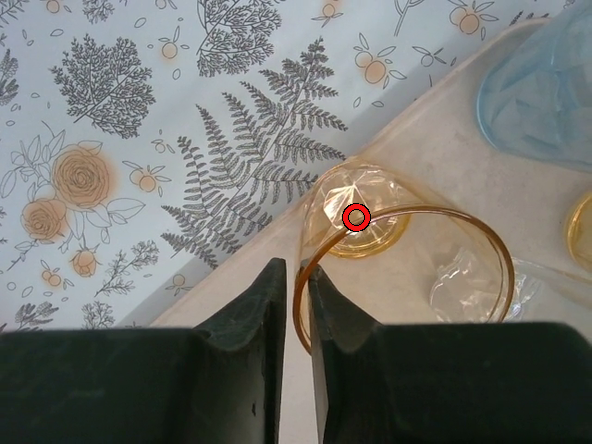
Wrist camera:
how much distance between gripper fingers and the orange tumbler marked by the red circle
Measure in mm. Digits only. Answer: 78
